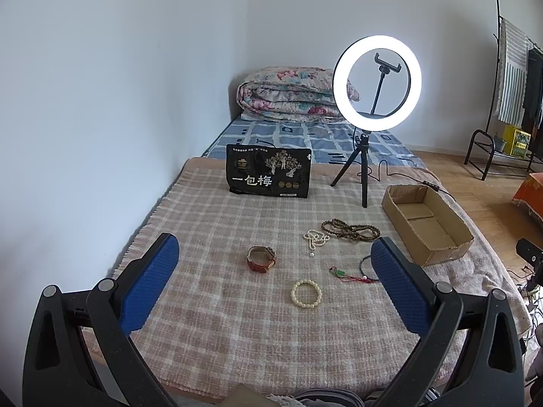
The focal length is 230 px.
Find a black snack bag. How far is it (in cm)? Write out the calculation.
Position in the image: (256, 170)
Opposite edges: (226, 168), (310, 173)
Size in the image = sqrt((310 - 226)^2 + (173 - 168)^2) = 84 px
True size ≈ 23.5 cm
Depth = focal length * true size / size in the image = 230 * 23.5 / 84 = 64.3 cm
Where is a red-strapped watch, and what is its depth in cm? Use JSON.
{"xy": [260, 254], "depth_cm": 46.7}
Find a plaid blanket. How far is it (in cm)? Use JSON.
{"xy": [225, 324], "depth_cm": 32.0}
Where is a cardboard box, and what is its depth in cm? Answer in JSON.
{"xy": [433, 234], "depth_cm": 48.5}
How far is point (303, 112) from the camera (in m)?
1.374
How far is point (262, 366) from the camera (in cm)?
25.6
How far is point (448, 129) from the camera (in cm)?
176.2
